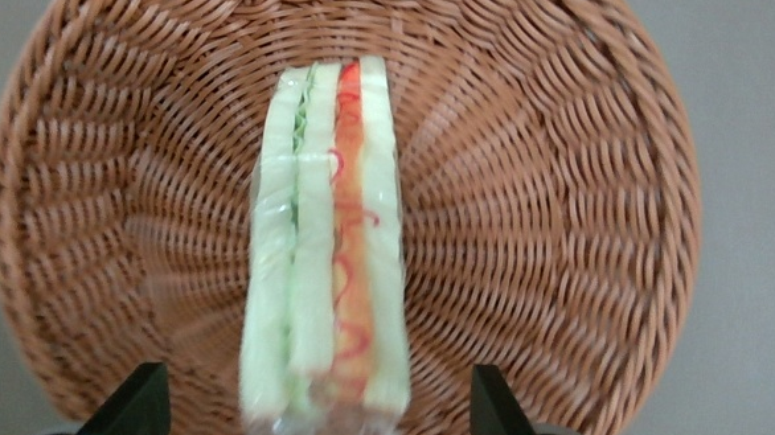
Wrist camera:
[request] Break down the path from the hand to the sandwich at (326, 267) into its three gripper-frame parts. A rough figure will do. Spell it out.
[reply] Right zero centimetres, up four centimetres, back zero centimetres.
